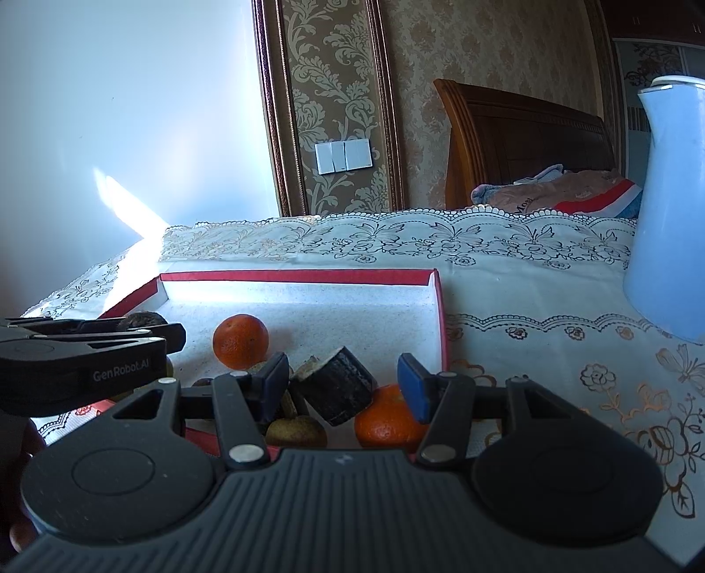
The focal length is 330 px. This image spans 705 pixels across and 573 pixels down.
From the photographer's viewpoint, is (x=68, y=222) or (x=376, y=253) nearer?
(x=376, y=253)

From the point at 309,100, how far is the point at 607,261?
81.0 centimetres

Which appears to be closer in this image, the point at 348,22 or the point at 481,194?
the point at 348,22

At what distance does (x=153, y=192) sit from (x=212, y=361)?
0.749 meters

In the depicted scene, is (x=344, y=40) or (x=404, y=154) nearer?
(x=344, y=40)

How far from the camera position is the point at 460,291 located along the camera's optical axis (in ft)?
1.001

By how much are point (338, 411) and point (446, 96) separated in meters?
1.181

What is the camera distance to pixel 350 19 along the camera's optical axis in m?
0.769

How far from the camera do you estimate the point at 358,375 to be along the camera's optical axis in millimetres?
139

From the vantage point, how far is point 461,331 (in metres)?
0.248

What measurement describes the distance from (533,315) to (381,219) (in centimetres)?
33.3

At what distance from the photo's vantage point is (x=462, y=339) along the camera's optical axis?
0.781 ft

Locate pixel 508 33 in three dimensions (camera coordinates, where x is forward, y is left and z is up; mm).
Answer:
(1097, -798, 1185)

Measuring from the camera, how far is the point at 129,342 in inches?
4.89

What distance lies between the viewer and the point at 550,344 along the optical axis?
21.2 cm

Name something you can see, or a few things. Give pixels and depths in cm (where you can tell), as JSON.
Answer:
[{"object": "yellowish fruit", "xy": [295, 430], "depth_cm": 14.2}, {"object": "dark cut chunk", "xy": [337, 386], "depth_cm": 13.7}, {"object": "lace tablecloth", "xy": [551, 353]}, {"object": "pale blue jug", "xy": [666, 229]}]

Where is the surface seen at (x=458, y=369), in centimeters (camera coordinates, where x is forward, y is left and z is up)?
(20.9, -7.9, -6.1)

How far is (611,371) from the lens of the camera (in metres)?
0.169
